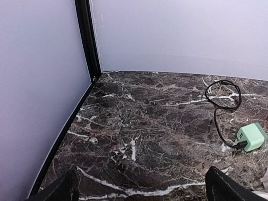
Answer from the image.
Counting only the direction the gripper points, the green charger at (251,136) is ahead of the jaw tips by 9 centimetres.
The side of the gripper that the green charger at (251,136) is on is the right.
